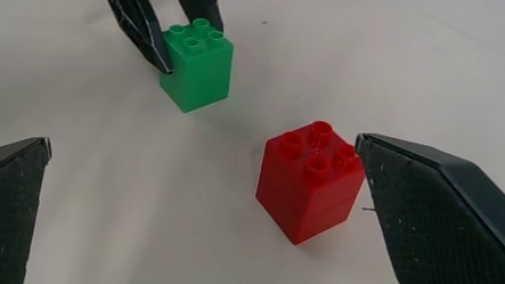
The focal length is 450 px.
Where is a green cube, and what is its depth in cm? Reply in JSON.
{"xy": [200, 49], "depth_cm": 24.2}
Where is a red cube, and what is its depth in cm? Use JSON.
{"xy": [311, 172], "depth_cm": 17.5}
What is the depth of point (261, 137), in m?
0.248
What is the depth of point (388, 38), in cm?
33.0
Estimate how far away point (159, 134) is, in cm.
24.9
